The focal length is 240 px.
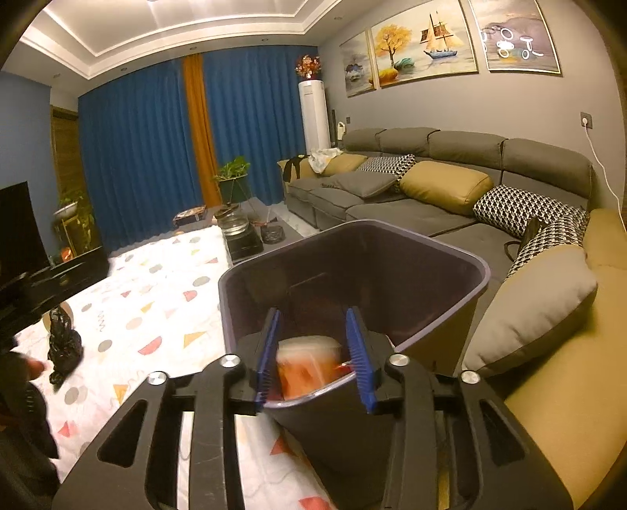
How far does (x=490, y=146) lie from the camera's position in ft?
3.622

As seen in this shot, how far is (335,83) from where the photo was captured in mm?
2682

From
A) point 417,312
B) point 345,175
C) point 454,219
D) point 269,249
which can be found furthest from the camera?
point 345,175

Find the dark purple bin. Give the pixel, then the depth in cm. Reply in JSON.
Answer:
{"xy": [486, 275], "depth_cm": 16.2}

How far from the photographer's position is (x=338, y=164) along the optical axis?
7.659ft

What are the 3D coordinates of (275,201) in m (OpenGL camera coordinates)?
(-0.520, 0.796, -3.381)

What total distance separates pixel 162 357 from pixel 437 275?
0.323 metres

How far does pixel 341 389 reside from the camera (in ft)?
0.389

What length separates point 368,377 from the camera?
7.2cm

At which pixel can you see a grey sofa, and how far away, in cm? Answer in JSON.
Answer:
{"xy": [418, 223], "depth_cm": 116.0}

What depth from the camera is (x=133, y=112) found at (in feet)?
6.864

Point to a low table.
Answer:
(291, 236)

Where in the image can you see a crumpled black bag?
[61,344]

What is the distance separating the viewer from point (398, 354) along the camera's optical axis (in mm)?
80

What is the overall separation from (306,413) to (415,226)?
3.848ft

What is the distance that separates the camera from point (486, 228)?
1004mm

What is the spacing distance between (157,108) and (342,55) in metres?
2.490

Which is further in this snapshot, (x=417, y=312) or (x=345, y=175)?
(x=345, y=175)

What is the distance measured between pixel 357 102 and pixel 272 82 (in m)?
1.256

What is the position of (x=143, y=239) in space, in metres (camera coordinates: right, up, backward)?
(-2.328, 0.235, -2.764)

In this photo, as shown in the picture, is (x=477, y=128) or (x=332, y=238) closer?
(x=332, y=238)
